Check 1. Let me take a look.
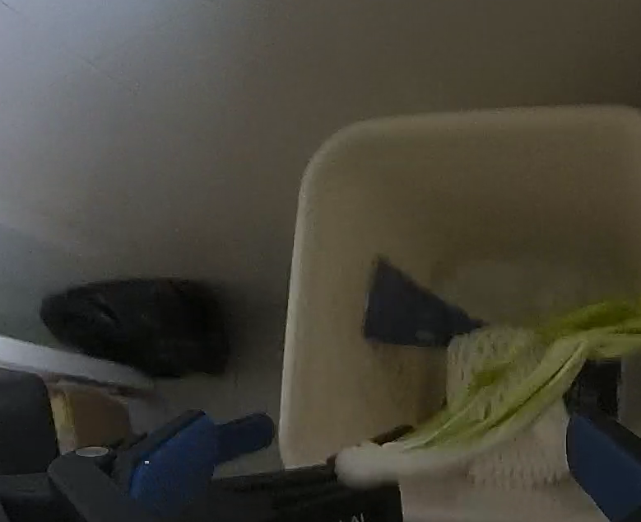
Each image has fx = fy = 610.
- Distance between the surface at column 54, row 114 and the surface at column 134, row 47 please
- 0.097 m.
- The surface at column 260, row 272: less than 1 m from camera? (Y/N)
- Y.
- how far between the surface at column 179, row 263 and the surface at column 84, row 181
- 0.168 m.
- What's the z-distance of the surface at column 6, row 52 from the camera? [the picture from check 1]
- 0.321 m.
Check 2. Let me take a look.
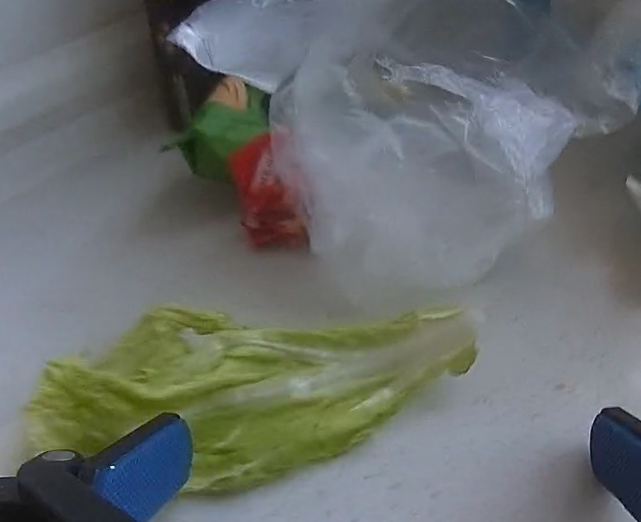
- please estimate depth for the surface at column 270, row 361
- 0.150 m.
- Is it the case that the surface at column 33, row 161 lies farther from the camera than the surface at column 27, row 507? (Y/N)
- Y.
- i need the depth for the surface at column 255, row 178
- 0.218 m.
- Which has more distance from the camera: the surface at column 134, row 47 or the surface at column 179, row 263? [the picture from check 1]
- The surface at column 179, row 263.
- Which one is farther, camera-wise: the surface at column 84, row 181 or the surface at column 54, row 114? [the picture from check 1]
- The surface at column 84, row 181.
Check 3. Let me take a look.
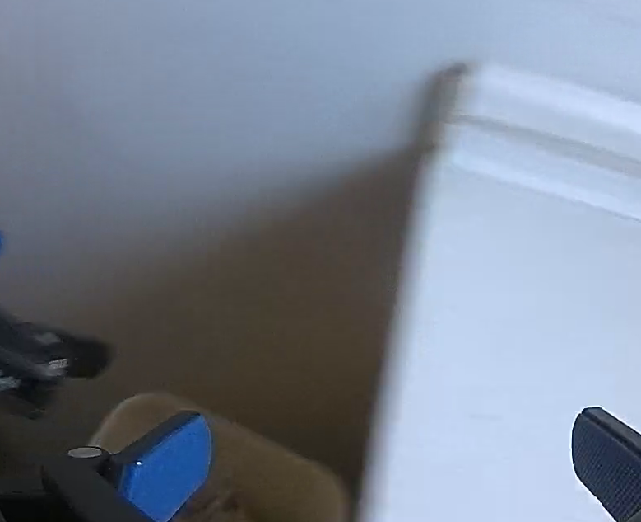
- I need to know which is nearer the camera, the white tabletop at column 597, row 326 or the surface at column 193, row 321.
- The white tabletop at column 597, row 326.
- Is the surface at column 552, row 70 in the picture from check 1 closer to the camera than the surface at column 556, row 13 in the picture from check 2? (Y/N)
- N.
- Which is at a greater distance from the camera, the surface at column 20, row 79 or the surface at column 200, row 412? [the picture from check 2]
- The surface at column 20, row 79.
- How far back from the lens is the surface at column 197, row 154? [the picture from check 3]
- 0.414 m.
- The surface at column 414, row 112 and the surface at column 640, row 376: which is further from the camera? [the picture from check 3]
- The surface at column 414, row 112.
